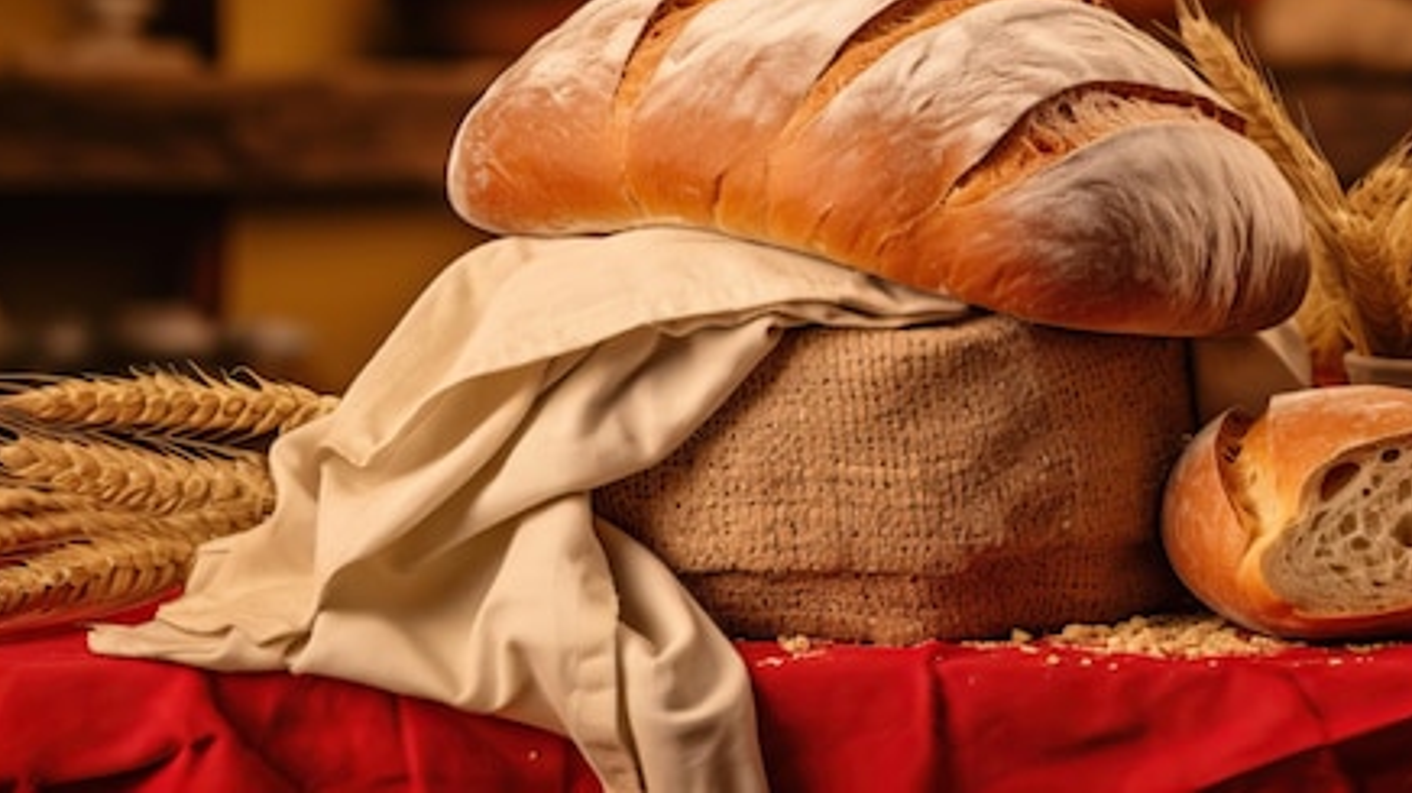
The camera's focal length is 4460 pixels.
**Question:** Give me a length estimate for the burlap sack. Tell me briefly.
**Answer:** Roughly 0.21m.

**Question:** Depth to the burlap sack, please. Tell me briefly.
**Answer:** 1.62m from the camera.

**Question:** Along the viewing direction, how far away is the crusty bread loaf at column 892, row 127? Tell me briefly.
**Answer:** Roughly 1.62m from the viewpoint.

